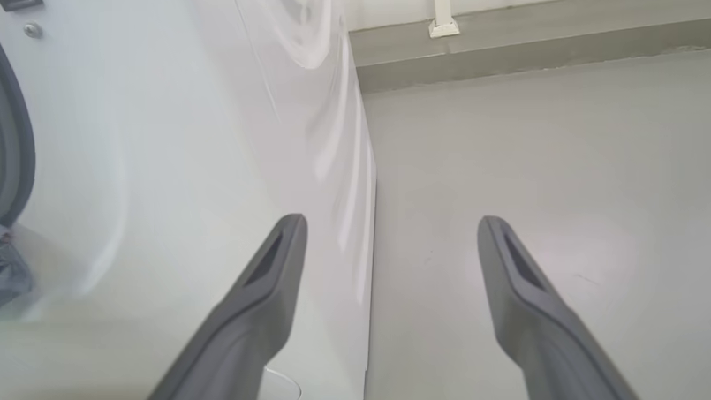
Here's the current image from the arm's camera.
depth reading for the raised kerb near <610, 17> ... 99 centimetres
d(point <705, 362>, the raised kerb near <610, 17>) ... 86 centimetres
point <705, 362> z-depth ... 44 centimetres
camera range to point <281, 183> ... 30 centimetres
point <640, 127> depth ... 76 centimetres
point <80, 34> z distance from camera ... 22 centimetres
